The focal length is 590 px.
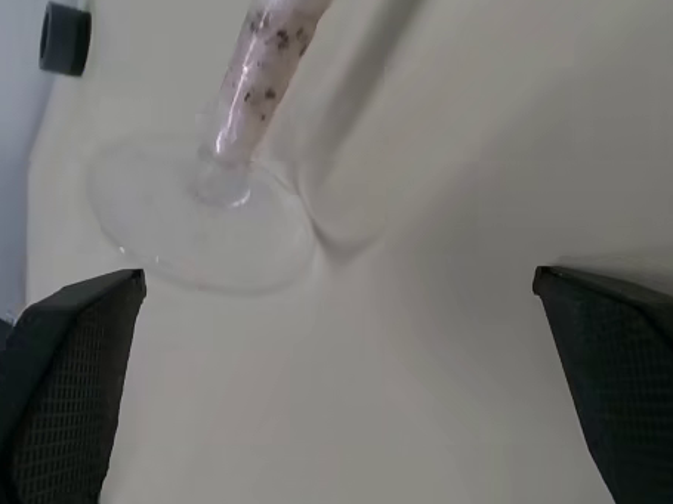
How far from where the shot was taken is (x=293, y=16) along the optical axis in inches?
5.81

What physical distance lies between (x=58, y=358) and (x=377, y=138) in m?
0.130

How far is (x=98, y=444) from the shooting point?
0.076 metres

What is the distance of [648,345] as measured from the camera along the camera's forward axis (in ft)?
0.251

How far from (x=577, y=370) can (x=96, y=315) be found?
2.83 inches

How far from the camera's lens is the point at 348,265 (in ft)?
0.619

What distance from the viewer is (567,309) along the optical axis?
97mm

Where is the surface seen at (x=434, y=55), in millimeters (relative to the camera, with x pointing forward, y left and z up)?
(157, -26, 53)

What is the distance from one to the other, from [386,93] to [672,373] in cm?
12.1

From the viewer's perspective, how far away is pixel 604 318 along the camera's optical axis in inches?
3.39

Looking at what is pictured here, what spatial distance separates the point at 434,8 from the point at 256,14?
0.048m

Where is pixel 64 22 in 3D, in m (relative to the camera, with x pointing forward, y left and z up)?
(0.529, 0.261, 0.221)

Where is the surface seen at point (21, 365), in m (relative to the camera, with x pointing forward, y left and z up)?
(0.062, 0.035, -0.013)

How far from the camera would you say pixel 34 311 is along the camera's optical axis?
73 millimetres

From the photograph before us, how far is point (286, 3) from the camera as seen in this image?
145 millimetres

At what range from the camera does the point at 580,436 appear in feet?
0.352

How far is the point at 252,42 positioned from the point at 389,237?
0.067 metres

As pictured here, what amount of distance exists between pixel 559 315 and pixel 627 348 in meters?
0.018
